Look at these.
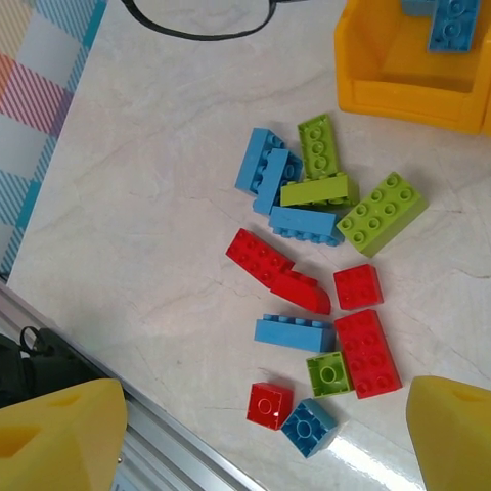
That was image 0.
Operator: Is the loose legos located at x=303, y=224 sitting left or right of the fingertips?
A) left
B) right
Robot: B
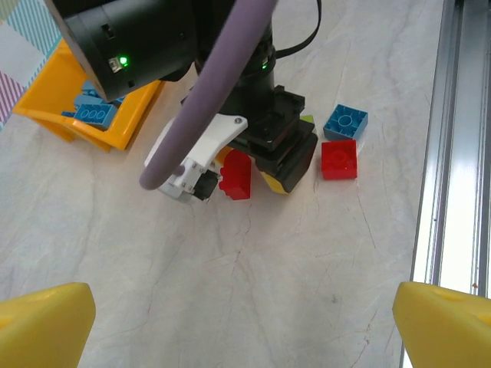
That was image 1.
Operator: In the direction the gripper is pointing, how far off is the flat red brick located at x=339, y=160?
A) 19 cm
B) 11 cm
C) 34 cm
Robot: A
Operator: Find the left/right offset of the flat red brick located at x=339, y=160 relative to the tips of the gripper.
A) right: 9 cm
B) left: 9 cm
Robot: A
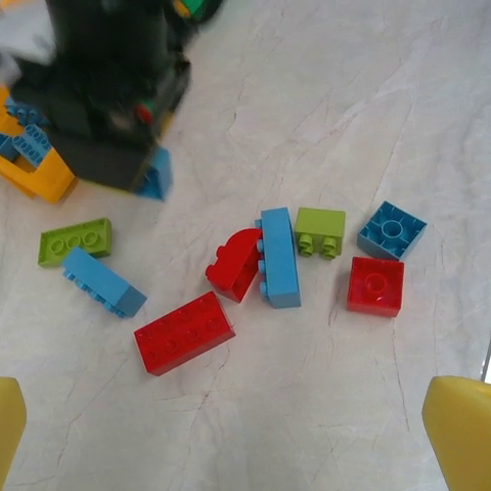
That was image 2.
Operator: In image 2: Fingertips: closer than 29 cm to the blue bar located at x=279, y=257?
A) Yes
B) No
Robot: A
